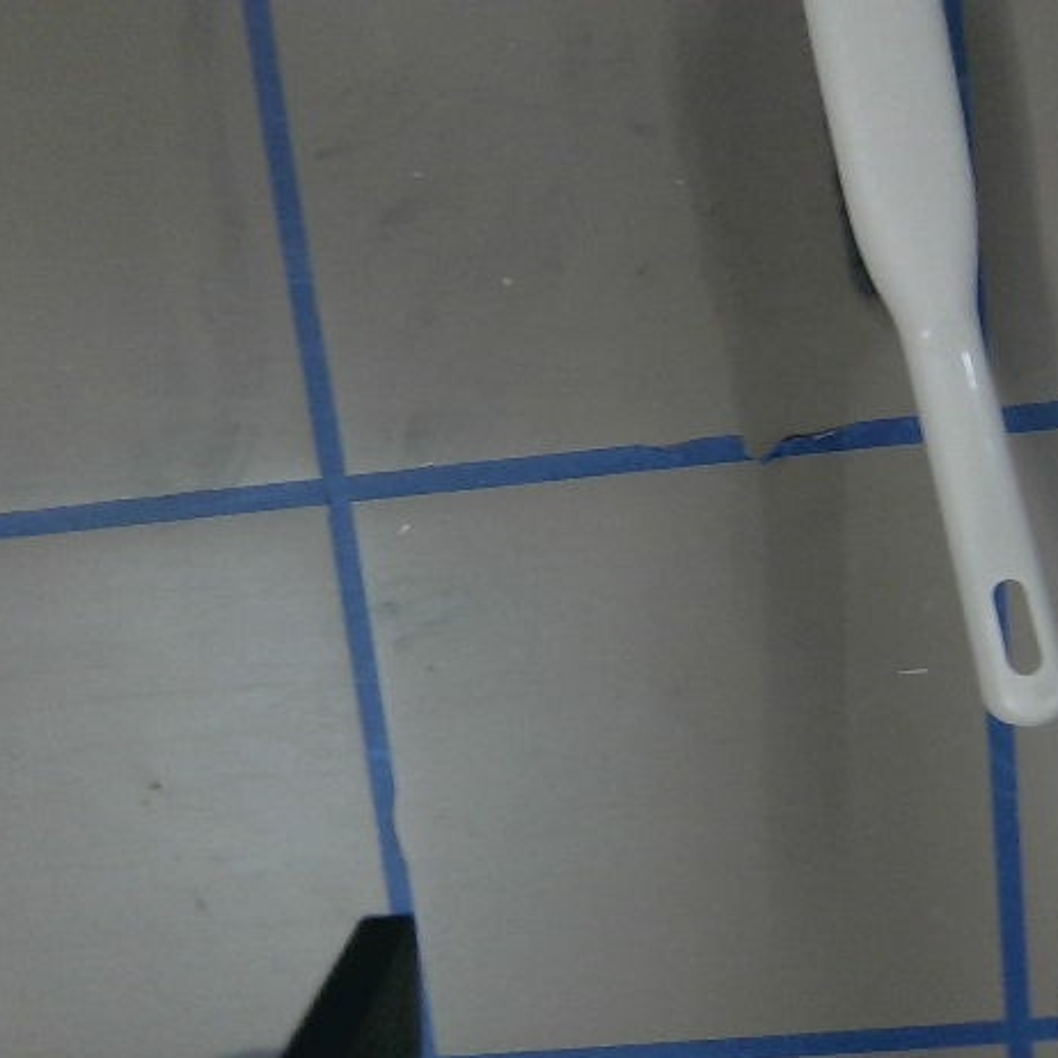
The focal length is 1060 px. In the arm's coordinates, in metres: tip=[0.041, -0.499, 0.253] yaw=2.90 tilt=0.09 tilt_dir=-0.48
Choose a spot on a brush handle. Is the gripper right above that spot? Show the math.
Brush handle: pixel (885, 62)
Going straight down, the gripper lands at: (746, 650)
Offset right in the picture ≈ 0.042 m
Offset up in the picture ≈ 0.189 m
Picture right, in the arm's axes = (cos(yaw), sin(yaw)) = (cos(2.90), sin(2.90)) = (-0.971, 0.239)
Picture up, in the arm's axes = (-sin(yaw), cos(yaw)) = (-0.239, -0.971)
Move = offset right × picture right + offset up × picture up = 0.042 × (-0.971, 0.239) + 0.189 × (-0.239, -0.971) = (-0.086, -0.173) m
Target = tip + move = (0.041, -0.499) + (-0.086, -0.173) = (-0.045, -0.672) m
Distance to move = √((-0.086)² + (-0.173)²) = 0.193 m
Lined up (within 0.02 m)? 0.193 ≥ 0.02, so no
